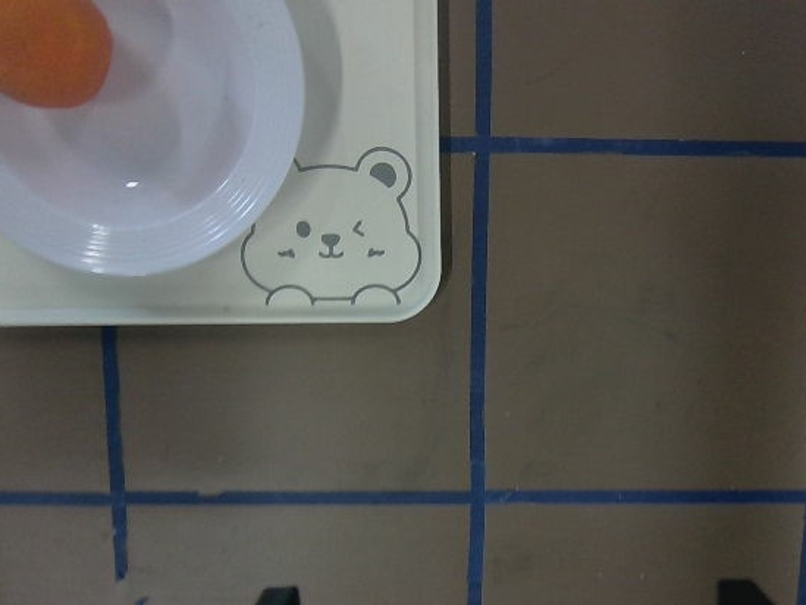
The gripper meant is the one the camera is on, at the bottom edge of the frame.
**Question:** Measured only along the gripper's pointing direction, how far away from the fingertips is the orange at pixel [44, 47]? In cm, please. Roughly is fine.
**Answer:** 22cm

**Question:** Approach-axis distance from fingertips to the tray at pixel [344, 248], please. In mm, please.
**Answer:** 296mm

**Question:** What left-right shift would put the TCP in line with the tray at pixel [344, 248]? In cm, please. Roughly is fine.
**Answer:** 8cm left

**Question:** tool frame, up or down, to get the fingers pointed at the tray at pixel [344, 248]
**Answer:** up

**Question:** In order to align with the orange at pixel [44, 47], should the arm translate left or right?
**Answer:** left

